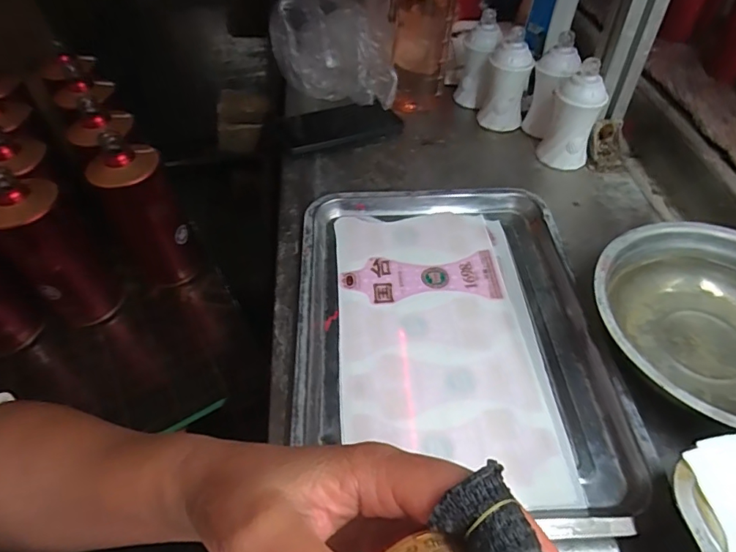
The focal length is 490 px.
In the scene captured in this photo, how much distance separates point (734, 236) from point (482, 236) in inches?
8.82

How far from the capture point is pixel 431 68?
660mm

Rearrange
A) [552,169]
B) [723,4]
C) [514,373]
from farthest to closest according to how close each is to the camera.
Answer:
[723,4], [552,169], [514,373]

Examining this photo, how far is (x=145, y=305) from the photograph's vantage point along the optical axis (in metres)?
0.648

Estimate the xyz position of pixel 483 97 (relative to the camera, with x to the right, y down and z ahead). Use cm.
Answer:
(15.6, -24.2, 65.7)

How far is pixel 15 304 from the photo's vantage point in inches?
22.21

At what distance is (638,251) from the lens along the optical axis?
45.1 centimetres

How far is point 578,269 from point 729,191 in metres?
0.201

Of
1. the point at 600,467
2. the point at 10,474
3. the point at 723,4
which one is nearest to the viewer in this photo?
the point at 10,474

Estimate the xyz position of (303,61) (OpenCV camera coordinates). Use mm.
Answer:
(-92, -306, 694)

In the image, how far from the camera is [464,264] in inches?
18.97

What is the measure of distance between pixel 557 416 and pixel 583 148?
1.122 ft

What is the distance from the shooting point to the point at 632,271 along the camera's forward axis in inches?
17.80

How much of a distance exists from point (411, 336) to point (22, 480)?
28.2 centimetres

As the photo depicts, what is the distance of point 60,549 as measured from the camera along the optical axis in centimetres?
26.6

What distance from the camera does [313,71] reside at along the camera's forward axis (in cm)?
69.3

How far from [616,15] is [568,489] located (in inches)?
18.84

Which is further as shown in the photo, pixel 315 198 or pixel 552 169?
pixel 552 169

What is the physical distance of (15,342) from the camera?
59.4cm

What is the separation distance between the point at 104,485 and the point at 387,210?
0.372 m

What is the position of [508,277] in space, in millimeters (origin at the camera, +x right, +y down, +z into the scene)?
(137, 2, 472)

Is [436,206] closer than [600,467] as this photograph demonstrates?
No

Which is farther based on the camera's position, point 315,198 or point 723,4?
point 723,4
